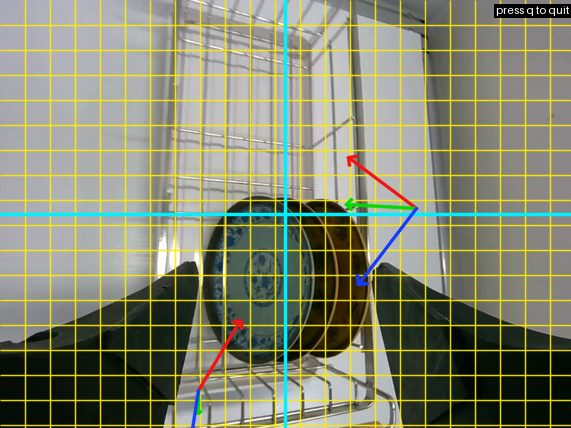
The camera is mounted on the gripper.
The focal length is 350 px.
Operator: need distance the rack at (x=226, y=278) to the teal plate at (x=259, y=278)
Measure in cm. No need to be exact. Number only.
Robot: 4
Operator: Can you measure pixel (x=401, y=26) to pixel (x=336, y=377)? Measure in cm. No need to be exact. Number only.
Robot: 56
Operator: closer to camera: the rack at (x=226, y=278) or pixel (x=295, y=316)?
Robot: pixel (x=295, y=316)
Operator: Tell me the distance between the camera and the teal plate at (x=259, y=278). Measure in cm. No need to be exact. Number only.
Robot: 33
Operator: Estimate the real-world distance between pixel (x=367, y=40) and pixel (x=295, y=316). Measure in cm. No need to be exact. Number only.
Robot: 46
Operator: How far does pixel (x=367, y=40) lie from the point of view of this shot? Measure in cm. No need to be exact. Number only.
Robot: 55
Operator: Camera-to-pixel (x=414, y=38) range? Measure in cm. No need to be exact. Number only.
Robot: 59
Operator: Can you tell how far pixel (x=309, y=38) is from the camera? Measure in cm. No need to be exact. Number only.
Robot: 49
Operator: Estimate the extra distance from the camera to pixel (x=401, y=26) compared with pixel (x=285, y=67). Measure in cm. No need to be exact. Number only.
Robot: 12
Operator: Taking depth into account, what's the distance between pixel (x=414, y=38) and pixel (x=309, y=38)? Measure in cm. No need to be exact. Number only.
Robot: 21
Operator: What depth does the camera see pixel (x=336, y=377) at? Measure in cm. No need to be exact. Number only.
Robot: 43
